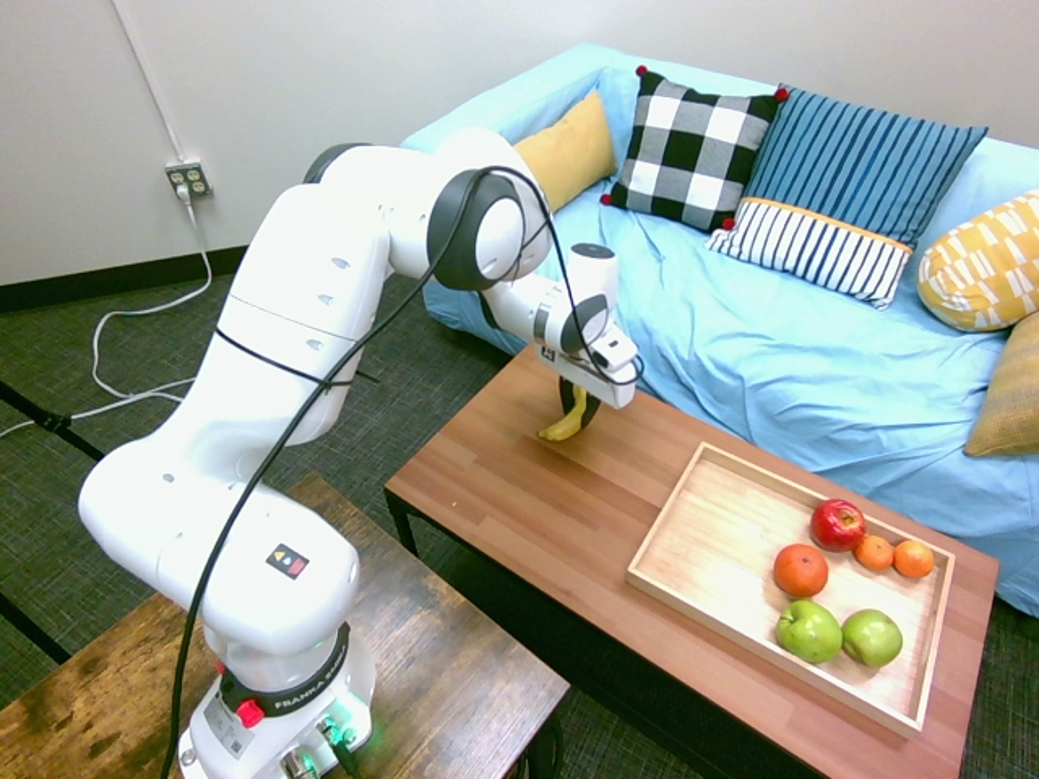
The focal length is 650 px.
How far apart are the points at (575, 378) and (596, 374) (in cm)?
5.4
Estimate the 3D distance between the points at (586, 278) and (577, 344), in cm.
9.8
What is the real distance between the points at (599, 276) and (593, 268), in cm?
1.6
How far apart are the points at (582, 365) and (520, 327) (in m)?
0.180
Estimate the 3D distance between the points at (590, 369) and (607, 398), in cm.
5.7
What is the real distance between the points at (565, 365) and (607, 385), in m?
0.095
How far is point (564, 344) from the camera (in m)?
0.931
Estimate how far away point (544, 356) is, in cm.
115.5
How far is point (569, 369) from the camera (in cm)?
111.9
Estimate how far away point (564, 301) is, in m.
0.921
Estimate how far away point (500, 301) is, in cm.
94.6
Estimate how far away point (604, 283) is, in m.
0.964
